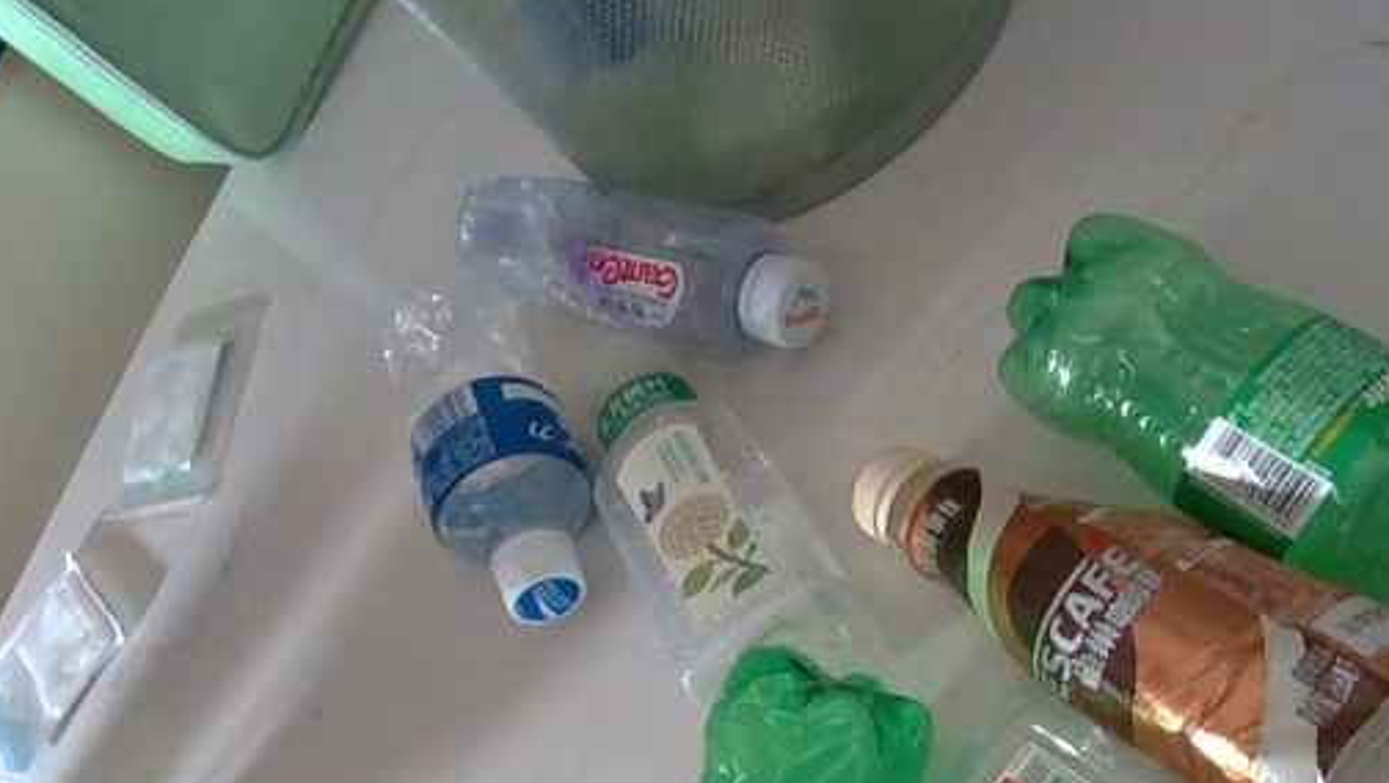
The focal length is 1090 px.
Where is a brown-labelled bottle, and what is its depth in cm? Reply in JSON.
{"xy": [1172, 635], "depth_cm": 25.0}
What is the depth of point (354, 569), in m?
0.502
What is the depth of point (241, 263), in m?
0.666
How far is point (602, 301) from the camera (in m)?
0.421
